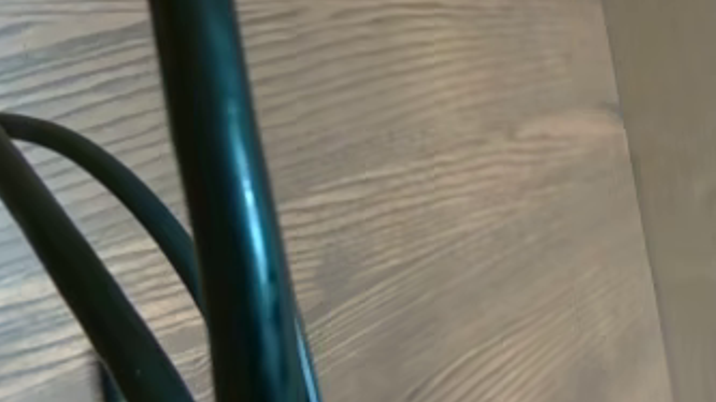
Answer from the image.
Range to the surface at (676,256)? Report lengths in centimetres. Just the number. 84.9
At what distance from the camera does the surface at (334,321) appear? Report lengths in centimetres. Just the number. 46.8
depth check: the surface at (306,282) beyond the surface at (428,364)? no
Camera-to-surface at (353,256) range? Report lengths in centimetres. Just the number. 48.9
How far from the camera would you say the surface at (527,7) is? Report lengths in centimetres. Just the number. 71.6
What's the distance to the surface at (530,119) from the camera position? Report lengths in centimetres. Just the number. 69.3
